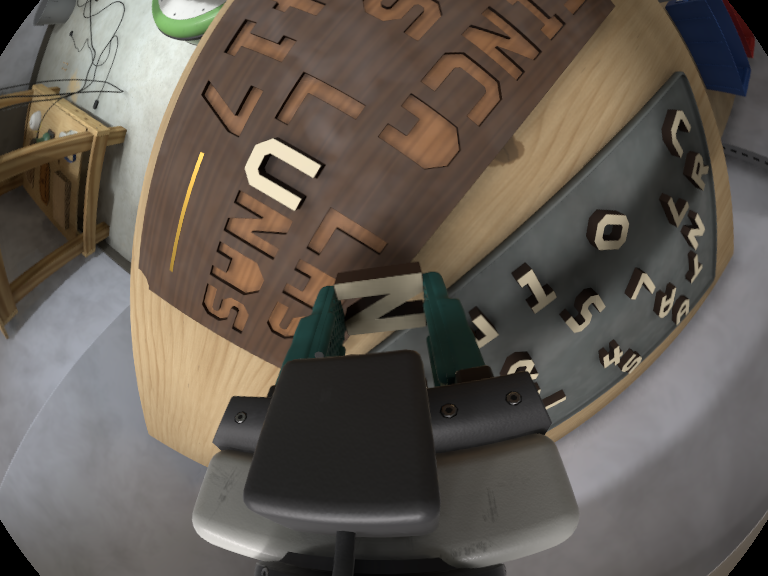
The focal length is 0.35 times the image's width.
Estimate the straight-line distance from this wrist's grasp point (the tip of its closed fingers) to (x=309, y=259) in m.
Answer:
0.08

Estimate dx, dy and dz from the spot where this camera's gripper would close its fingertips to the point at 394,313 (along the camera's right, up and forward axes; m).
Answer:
(0.007, -0.008, -0.001)

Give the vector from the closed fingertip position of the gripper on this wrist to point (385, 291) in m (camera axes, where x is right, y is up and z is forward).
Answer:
(0.002, 0.005, -0.013)

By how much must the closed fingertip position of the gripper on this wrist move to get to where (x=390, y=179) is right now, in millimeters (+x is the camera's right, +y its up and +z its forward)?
(5, 79, 13)

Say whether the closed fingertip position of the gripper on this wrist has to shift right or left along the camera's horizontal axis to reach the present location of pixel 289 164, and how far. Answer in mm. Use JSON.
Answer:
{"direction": "left", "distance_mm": 60}

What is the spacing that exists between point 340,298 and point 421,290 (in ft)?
0.15

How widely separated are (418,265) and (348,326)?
5.4cm

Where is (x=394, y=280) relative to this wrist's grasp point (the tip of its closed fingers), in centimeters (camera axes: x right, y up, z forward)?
(0.6, 1.0, -1.6)

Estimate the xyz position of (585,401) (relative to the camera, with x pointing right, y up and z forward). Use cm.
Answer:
(35.4, -19.9, 35.2)

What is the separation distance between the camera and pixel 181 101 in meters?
0.13

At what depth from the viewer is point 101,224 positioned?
90.1 centimetres

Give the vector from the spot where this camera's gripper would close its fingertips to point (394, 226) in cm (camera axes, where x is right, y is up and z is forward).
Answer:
(0.8, 5.0, 3.0)

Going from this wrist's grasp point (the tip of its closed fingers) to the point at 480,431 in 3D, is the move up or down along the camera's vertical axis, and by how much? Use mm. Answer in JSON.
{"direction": "down", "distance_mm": 28}

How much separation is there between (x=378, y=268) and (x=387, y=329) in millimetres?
37

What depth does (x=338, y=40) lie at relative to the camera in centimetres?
12.0

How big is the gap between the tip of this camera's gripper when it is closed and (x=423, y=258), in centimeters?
8.0

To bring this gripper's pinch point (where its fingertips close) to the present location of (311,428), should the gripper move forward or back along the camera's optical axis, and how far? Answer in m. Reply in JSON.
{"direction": "back", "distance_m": 0.117}

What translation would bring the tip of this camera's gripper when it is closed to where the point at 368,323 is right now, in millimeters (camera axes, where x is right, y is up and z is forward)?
(-8, -14, -1)

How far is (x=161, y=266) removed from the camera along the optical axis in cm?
20.0

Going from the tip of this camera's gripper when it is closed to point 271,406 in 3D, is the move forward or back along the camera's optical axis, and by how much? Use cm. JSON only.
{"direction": "back", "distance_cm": 11.2}
